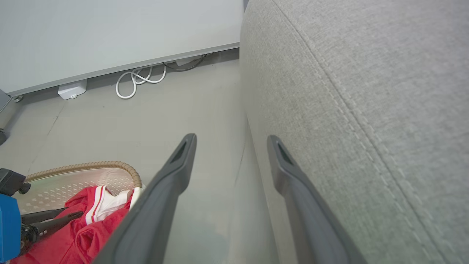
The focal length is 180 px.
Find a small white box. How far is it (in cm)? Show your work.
Position in the image: (72, 89)
Edges: (58, 94), (86, 87)
Size in pixels = √((86 − 58)² + (94 − 87)²) = 29 px
Real size ≈ 10.4 cm
Depth = focal length × real size / size in pixels = 180 × 10.4 / 29 = 64.6 cm
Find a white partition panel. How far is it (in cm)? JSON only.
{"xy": [110, 33], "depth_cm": 54.7}
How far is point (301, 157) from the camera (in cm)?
14.0
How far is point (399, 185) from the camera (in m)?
0.08
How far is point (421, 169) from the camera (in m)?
0.08
